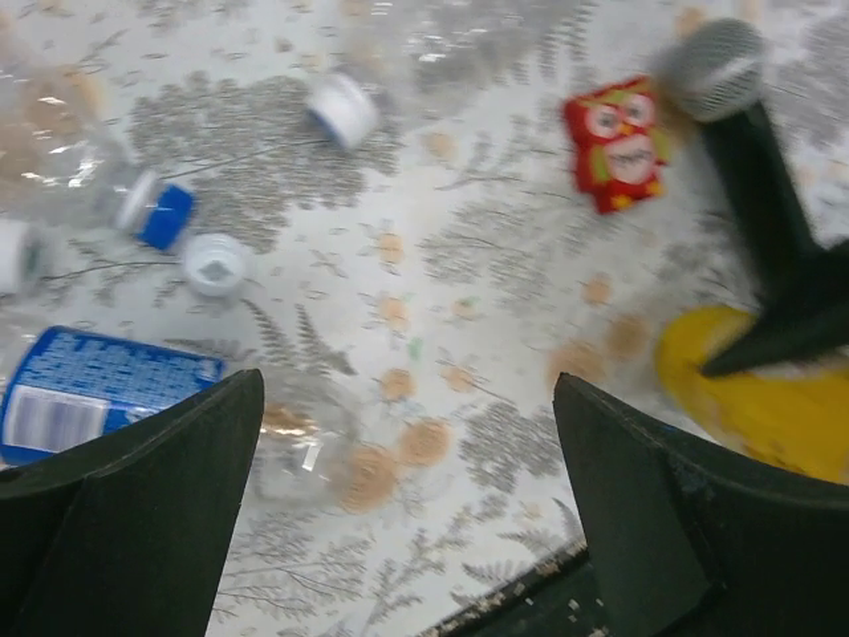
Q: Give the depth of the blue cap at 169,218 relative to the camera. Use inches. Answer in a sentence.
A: From where the picture was taken, the blue cap at 169,218 is about 8.9 in away.
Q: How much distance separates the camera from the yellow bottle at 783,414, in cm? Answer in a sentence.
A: From where the picture was taken, the yellow bottle at 783,414 is about 21.7 cm away.
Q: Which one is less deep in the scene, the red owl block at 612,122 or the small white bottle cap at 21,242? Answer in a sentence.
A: In the depth comparison of the red owl block at 612,122 and the small white bottle cap at 21,242, the closer one is the small white bottle cap.
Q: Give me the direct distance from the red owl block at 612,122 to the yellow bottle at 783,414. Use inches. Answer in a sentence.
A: distance from the red owl block at 612,122 to the yellow bottle at 783,414 is roughly 6.9 in
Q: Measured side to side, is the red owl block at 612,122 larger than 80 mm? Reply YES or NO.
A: NO
